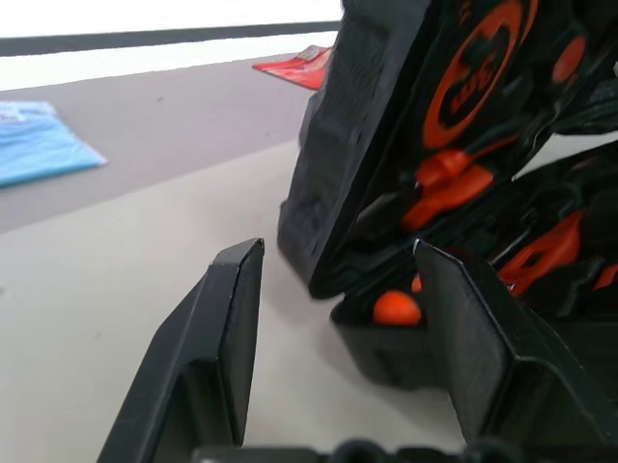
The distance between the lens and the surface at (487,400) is 0.07 metres.
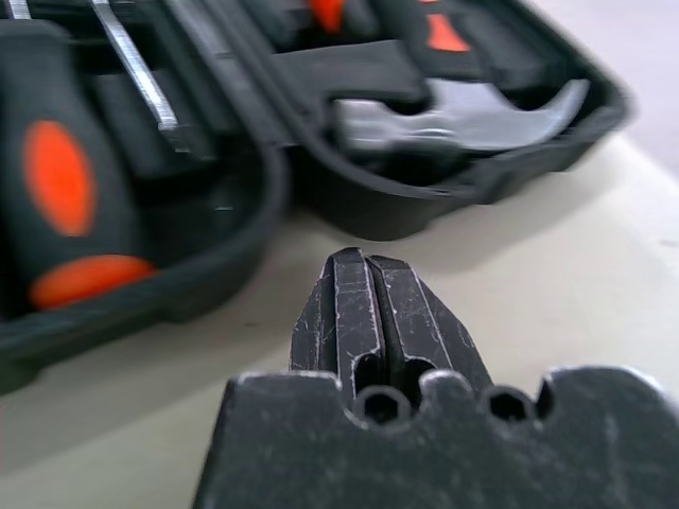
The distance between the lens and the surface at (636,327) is 0.14 metres.
